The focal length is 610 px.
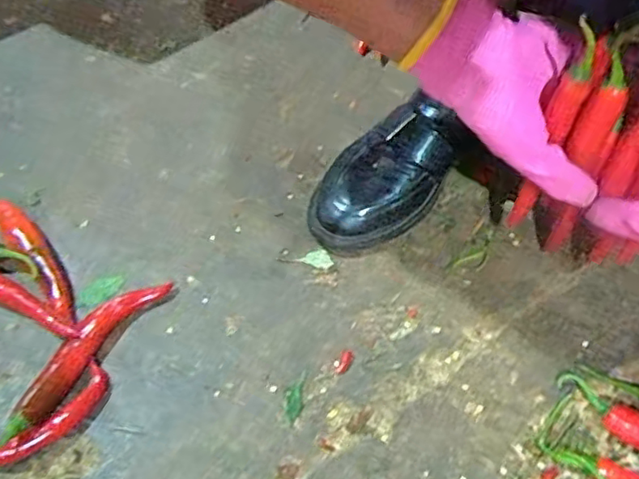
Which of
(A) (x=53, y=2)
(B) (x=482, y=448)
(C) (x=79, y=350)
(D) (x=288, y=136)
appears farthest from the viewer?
(A) (x=53, y=2)

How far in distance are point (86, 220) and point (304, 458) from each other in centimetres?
29.0

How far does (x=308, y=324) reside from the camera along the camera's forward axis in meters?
0.462

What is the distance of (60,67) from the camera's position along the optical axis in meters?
0.670

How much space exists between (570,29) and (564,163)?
0.270 feet

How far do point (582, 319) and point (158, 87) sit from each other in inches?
18.23

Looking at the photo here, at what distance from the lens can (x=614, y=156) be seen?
0.379m

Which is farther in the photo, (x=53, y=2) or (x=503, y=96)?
(x=53, y=2)

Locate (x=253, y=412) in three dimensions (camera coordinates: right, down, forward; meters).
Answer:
(-0.045, 0.120, 0.427)

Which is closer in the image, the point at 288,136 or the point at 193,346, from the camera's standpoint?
the point at 193,346

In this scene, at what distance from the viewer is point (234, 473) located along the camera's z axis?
0.403 m

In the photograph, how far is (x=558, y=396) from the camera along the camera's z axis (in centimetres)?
41.4

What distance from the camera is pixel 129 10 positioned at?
0.728 metres

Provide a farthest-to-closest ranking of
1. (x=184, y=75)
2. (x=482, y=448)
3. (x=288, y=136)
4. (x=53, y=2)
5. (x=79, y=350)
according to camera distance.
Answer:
1. (x=53, y=2)
2. (x=184, y=75)
3. (x=288, y=136)
4. (x=79, y=350)
5. (x=482, y=448)

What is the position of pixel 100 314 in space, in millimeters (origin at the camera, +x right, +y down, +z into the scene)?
(-167, 57, 471)

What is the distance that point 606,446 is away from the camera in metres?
0.395

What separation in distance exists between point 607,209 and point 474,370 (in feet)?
0.466

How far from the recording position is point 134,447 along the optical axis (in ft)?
1.363

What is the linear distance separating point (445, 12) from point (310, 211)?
0.683 feet

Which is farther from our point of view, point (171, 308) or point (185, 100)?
point (185, 100)

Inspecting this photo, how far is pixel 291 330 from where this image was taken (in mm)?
461

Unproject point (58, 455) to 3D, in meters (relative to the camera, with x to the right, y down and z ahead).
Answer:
(-0.176, 0.146, 0.418)

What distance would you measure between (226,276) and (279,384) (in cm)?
10.7
